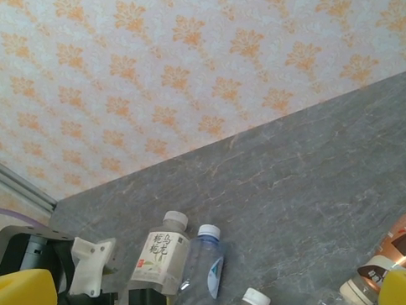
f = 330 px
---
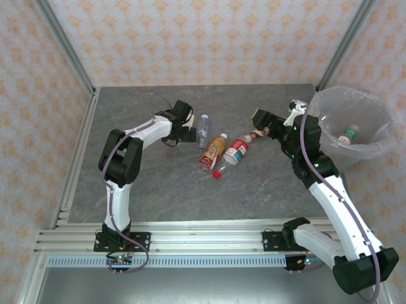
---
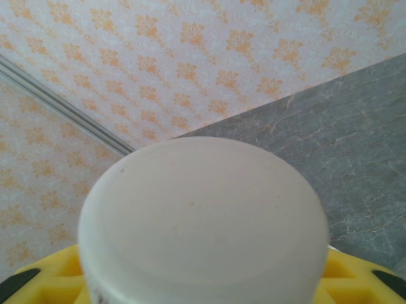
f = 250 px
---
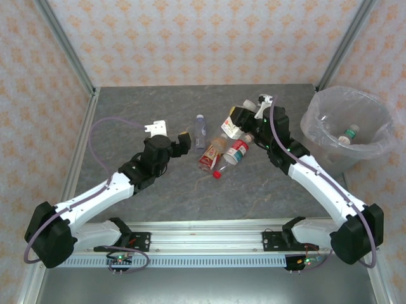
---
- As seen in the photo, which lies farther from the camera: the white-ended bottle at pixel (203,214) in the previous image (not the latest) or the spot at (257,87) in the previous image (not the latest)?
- It would be the spot at (257,87) in the previous image (not the latest).
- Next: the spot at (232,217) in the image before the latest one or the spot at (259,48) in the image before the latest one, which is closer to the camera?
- The closer one is the spot at (232,217) in the image before the latest one.
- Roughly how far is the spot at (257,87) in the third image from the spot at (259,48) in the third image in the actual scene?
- Roughly 10 cm in a straight line.
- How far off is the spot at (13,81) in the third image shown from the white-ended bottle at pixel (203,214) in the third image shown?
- Best guess: 84 cm.
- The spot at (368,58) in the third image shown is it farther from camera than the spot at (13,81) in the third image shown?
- No.
